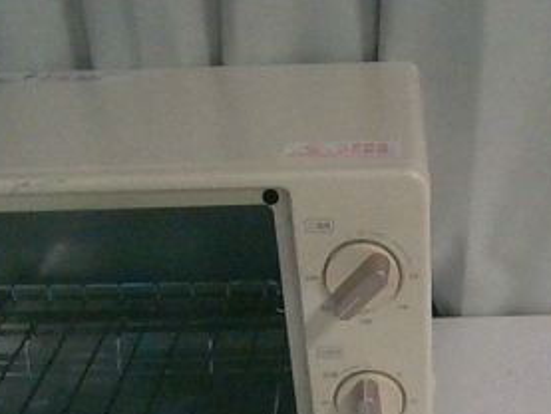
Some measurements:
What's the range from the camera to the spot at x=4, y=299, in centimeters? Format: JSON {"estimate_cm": 57.3}
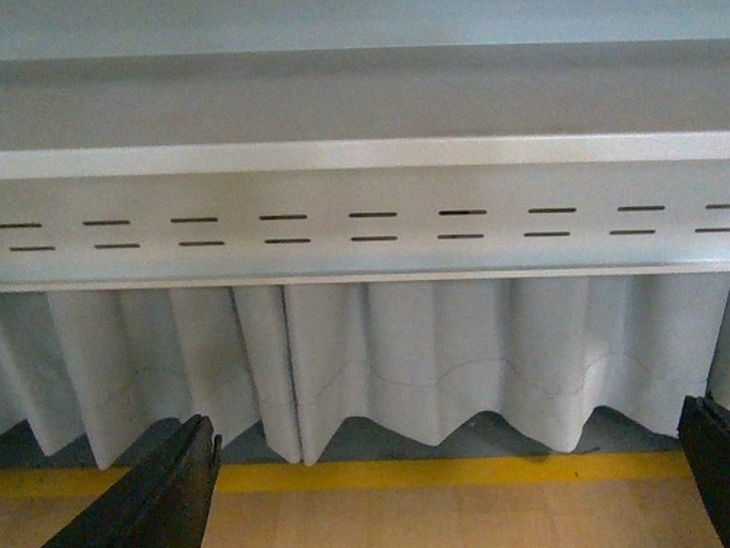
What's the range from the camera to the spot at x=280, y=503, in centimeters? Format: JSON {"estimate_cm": 76.3}
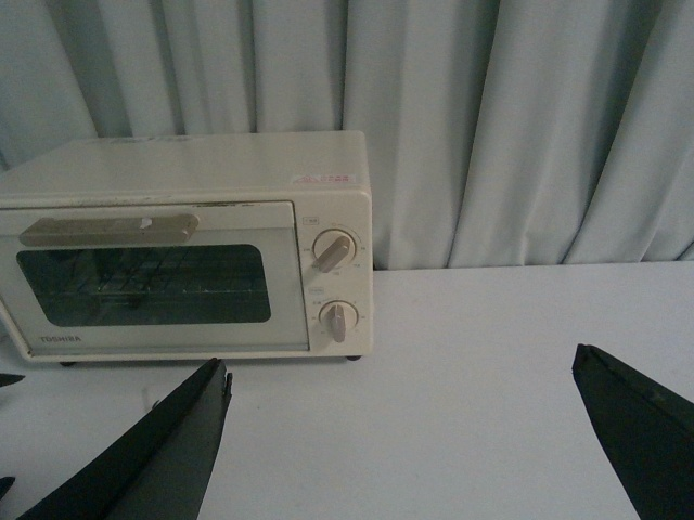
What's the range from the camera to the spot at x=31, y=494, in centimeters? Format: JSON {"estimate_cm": 34.6}
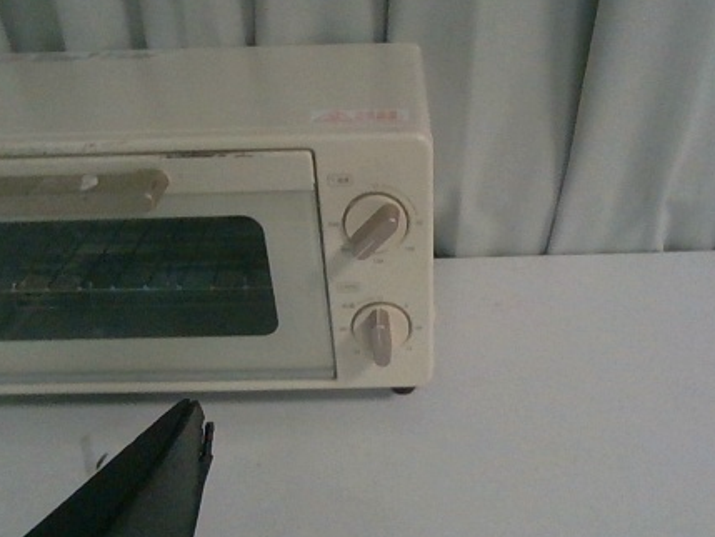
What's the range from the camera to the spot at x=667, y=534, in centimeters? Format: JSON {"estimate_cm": 36.9}
